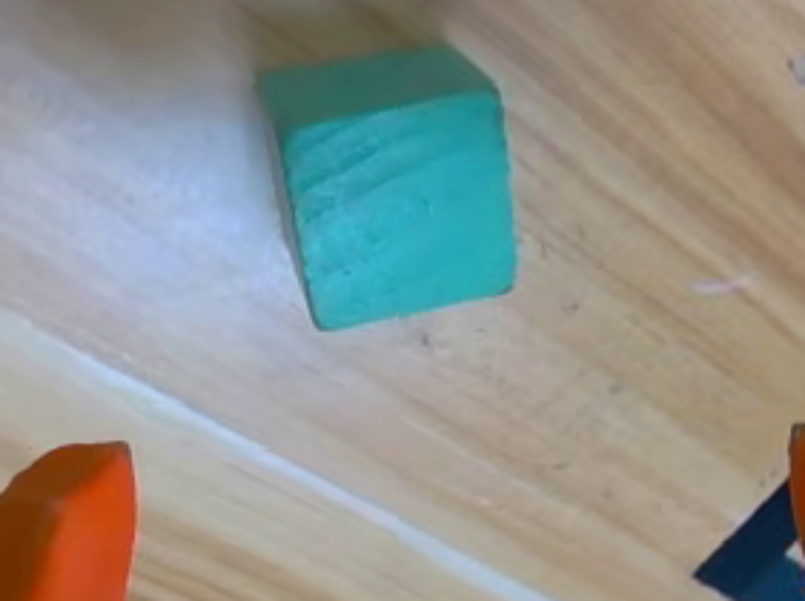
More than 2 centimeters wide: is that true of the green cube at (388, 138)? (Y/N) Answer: Y
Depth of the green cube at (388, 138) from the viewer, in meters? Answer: 0.199
